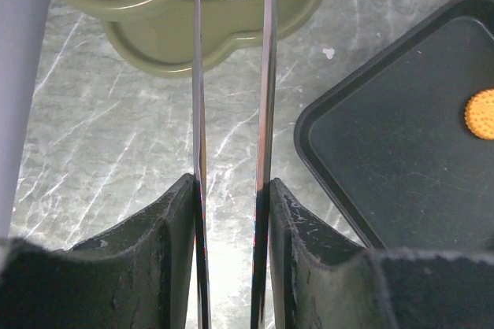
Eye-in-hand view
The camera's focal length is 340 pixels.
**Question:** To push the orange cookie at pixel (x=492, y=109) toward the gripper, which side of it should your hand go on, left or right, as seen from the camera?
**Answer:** right

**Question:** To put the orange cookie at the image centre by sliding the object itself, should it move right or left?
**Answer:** left

